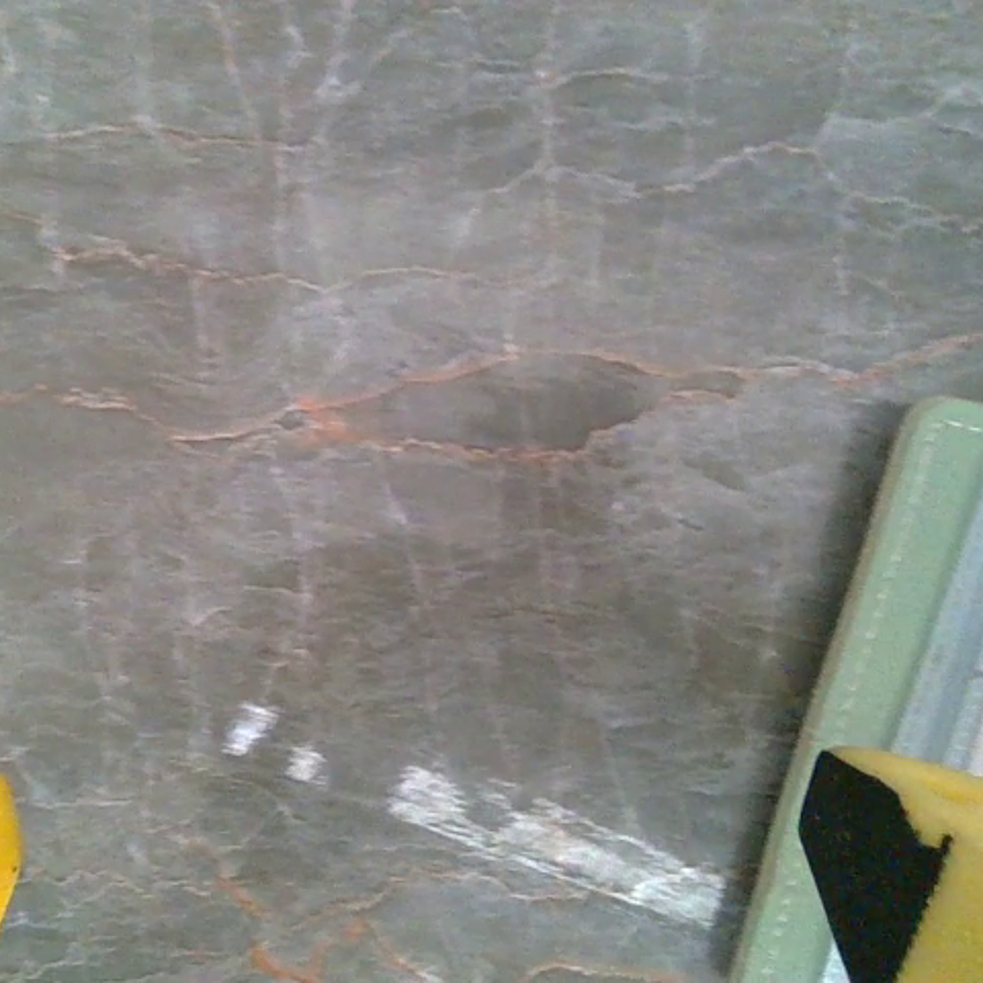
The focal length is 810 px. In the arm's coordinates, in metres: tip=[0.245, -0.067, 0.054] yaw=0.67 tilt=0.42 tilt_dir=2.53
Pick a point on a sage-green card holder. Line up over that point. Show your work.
Sage-green card holder: pixel (969, 490)
Where the gripper would land: (444, 679)
Offset right in the image ≈ 0.079 m
Offset up in the image ≈ 0.032 m
Image right, in the arm's axes = (cos(yaw), sin(yaw)) = (cos(0.67), sin(0.67)) = (0.784, 0.621)
Image up, in the arm's axes = (-sin(yaw), cos(yaw)) = (-0.621, 0.784)
Move = offset right · image right + offset up · image up = 0.079 · (0.784, 0.621) + 0.032 · (-0.621, 0.784) = (0.042, 0.074) m
New position = tip + move = (0.245, -0.067) + (0.042, 0.074) = (0.287, 0.007) m
Length of the move = √(0.042² + 0.074²) = 0.085 m
Lined up already (within 0.02 m)? 0.085 ≥ 0.02, so no
